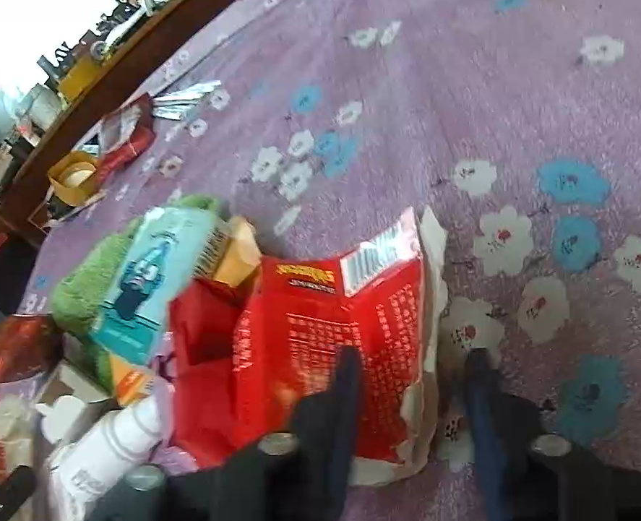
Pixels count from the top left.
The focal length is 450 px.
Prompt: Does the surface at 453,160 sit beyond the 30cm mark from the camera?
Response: Nope

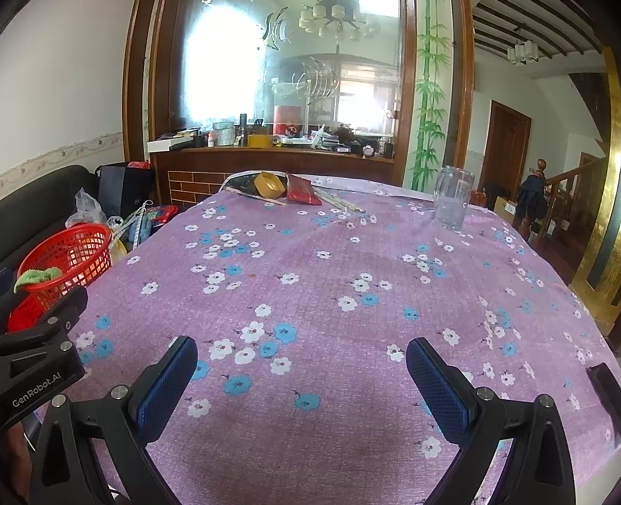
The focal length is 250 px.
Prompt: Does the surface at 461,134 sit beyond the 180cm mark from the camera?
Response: Nope

